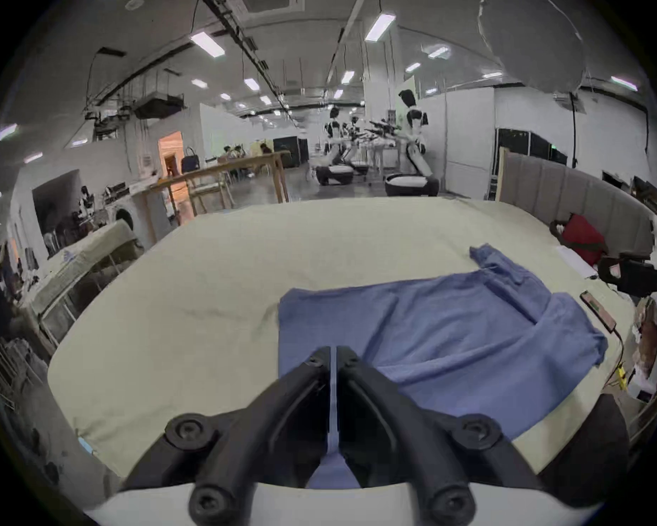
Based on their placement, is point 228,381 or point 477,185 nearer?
point 228,381

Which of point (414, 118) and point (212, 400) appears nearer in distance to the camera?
point (212, 400)

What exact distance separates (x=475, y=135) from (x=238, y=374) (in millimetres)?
3421

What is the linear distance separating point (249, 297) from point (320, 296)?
150 millimetres

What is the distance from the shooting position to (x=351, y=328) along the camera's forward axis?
0.30m

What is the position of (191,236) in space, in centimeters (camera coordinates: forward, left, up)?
(75.9, 61.1, 11.7)

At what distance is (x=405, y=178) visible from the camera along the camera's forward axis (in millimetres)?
2305

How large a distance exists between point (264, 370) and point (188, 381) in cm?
12.5

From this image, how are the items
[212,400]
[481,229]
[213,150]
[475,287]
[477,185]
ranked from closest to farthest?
[212,400] < [475,287] < [481,229] < [477,185] < [213,150]

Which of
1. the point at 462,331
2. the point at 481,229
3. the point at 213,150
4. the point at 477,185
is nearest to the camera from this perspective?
the point at 462,331

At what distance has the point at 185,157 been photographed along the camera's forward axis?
1.78 metres

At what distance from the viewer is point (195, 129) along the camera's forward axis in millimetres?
4625

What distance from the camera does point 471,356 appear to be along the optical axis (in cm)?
21.7

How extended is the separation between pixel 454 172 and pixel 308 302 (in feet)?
11.27

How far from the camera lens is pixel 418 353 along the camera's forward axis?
0.814 ft

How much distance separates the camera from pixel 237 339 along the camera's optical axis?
29.6 cm

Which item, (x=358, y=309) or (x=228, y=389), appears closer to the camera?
(x=228, y=389)

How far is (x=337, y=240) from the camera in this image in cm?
59.0

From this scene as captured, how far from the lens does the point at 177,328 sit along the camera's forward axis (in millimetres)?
313

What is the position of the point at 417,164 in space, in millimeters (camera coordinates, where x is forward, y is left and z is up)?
(2270, -1155, 1282)

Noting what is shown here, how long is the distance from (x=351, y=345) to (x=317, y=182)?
154.71 inches

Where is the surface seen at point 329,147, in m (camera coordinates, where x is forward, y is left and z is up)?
(3.399, -0.013, 2.173)

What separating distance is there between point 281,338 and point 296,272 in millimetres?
188
